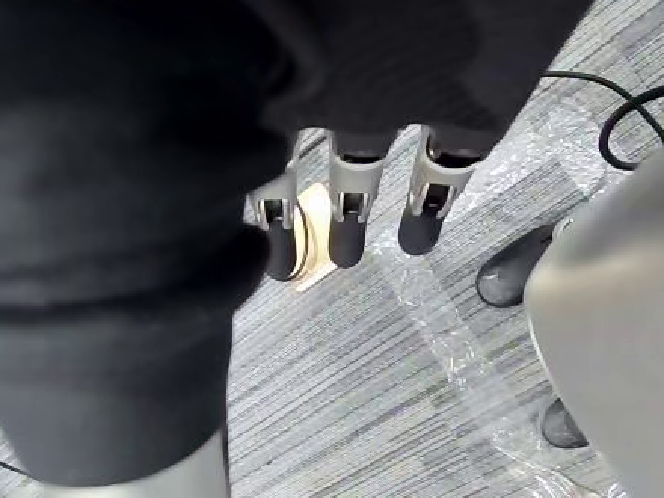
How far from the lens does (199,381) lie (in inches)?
2.39

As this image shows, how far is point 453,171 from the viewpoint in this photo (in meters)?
0.139

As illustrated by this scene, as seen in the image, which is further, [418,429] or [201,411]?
[418,429]

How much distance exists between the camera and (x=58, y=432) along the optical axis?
5.4 cm

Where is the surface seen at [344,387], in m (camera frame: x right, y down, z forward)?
(0.019, 0.199, 0.637)

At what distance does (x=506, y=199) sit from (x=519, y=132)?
8.2cm

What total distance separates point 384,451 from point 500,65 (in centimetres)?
63.2

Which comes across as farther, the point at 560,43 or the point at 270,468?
the point at 270,468

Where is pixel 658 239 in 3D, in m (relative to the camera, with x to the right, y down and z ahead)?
(0.067, -0.002, 0.097)

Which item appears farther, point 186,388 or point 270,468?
point 270,468

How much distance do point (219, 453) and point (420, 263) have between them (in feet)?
1.829

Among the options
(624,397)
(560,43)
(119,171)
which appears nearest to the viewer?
(119,171)

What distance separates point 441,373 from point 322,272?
0.215 m

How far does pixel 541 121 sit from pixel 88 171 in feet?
2.008

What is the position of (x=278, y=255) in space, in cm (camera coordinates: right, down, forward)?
(-2.0, 0.3, 17.2)

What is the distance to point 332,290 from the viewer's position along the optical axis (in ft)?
2.116

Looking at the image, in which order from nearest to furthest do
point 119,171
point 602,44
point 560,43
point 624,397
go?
point 119,171
point 560,43
point 624,397
point 602,44

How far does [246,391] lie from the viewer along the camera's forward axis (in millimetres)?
683

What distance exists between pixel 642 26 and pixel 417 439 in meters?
0.559

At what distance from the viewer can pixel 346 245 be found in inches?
7.65

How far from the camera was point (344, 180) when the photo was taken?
0.157 m

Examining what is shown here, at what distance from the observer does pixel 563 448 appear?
1.777 ft

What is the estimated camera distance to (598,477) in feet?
1.780
